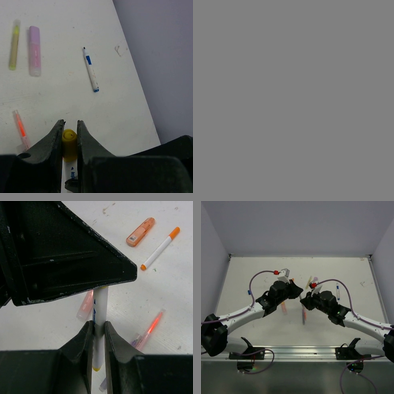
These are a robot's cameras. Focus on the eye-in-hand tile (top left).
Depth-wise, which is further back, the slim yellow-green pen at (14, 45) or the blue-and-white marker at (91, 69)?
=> The more distant is the blue-and-white marker.
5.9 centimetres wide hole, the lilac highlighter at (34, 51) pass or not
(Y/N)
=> Y
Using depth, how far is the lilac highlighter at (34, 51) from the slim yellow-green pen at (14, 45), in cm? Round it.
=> I'd say 4 centimetres.
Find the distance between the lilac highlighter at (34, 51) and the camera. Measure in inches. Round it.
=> Somewhere near 14 inches.
